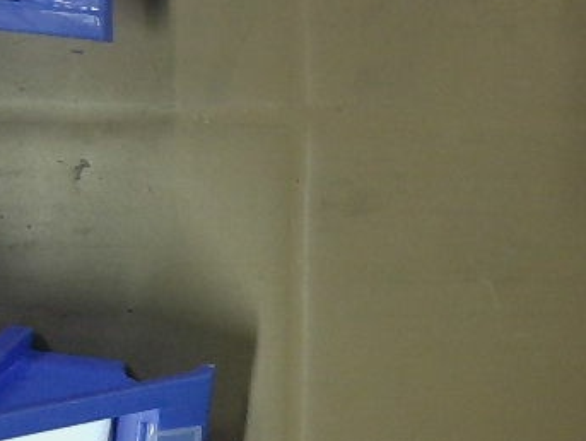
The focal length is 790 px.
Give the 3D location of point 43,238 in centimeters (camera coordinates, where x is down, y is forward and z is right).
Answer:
(1.0, 43.4, -13.5)

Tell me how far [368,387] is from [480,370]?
0.065 m

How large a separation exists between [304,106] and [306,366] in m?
0.144

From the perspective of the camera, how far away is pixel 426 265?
17.11 inches

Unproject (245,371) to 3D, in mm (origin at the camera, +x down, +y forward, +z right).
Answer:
(85, 444, -27)

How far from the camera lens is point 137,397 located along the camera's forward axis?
35.9 cm

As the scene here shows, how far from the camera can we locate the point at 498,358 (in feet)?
1.450

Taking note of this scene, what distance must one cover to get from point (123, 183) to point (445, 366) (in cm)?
20.5

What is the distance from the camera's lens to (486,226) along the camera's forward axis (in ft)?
1.415

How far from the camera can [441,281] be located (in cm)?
43.6

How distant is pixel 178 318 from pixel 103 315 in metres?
0.041

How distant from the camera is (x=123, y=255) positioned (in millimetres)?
435

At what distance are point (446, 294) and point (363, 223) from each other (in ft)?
0.204

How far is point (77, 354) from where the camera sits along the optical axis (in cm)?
44.3

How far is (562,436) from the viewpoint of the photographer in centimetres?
44.8

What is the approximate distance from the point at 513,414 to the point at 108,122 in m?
0.278

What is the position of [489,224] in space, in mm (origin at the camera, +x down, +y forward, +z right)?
(2, 431, 108)

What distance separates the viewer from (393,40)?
41.8cm
